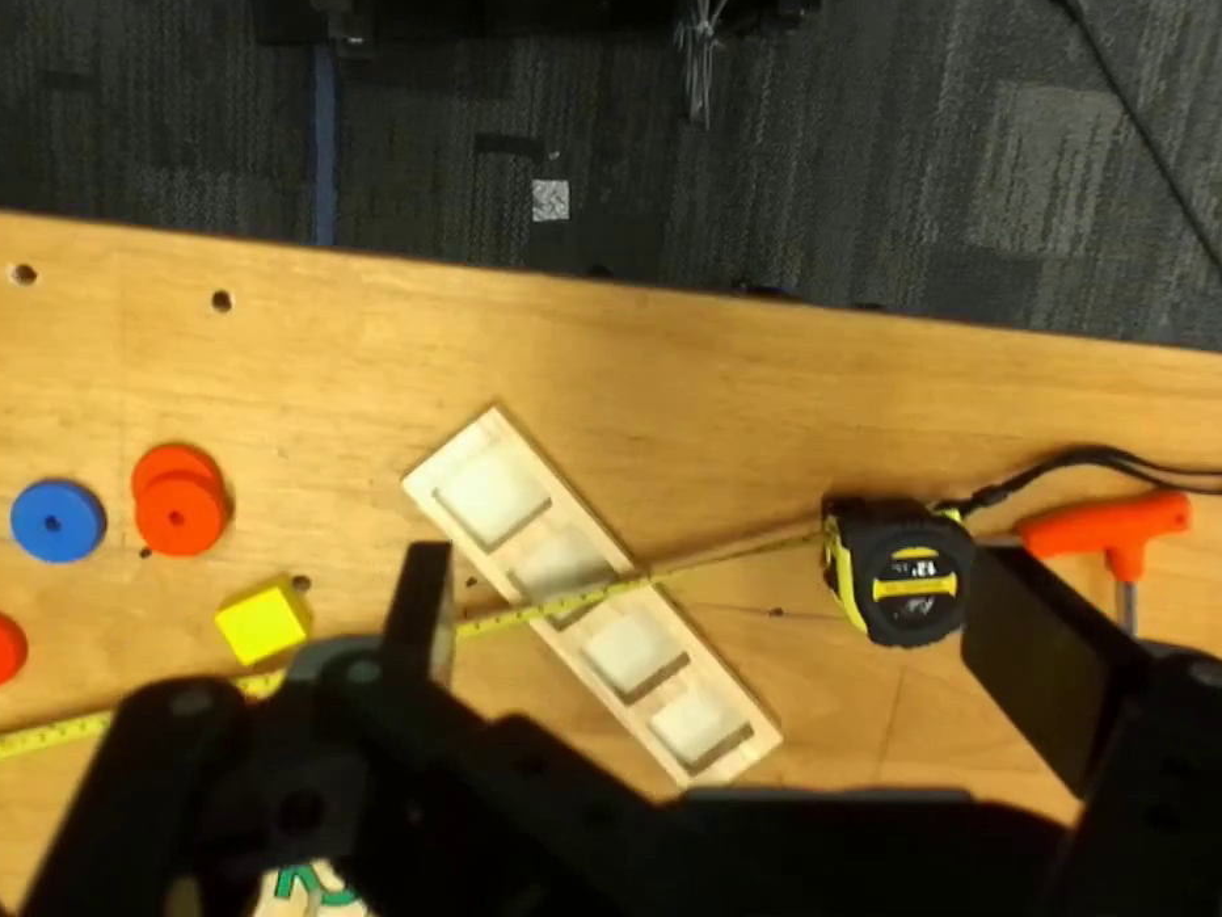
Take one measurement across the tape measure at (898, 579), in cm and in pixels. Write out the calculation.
Physical size ~ 6.4 cm
Edge pixels: (898, 499), (898, 646)
Apparent size = 646 - 499 = 147 px
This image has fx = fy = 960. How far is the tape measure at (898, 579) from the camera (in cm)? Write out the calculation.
Depth = focal length * physical size / apparent size = 960 * 6.4 / 147 = 41.8 cm
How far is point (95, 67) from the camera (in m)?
1.191
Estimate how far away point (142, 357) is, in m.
0.406
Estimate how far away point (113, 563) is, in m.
0.431
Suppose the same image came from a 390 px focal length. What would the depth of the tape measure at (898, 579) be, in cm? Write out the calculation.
Depth = focal length * physical size / apparent size = 390 * 6.4 / 147 = 17.0 cm
